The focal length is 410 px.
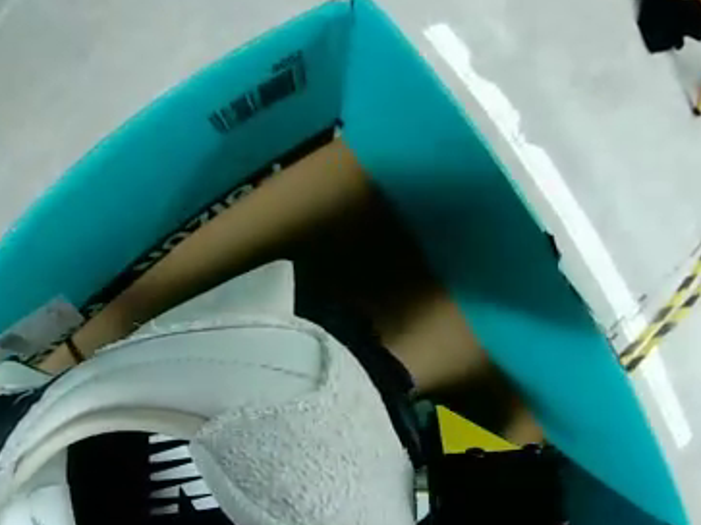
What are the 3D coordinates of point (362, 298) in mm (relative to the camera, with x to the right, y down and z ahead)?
(7, 23, 259)

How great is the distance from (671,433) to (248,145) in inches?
63.75

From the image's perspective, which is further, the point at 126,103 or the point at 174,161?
the point at 126,103

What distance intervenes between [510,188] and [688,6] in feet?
6.506

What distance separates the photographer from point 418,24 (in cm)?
107.3

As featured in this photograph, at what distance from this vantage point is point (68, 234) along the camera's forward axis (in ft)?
0.464

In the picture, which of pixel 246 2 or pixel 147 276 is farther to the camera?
pixel 246 2

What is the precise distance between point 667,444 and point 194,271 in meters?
1.608

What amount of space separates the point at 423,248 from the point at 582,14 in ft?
4.751

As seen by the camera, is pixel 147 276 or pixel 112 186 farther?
pixel 147 276

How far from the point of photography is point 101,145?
111 millimetres

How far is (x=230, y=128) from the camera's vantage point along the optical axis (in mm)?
159

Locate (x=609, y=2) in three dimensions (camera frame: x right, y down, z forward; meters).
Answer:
(0.957, -1.020, 1.105)

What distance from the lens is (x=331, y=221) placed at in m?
0.261

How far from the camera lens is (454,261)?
0.207 m

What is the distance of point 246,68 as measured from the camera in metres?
0.123

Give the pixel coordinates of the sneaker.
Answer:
(230, 429)

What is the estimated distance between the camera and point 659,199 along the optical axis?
107.6 cm
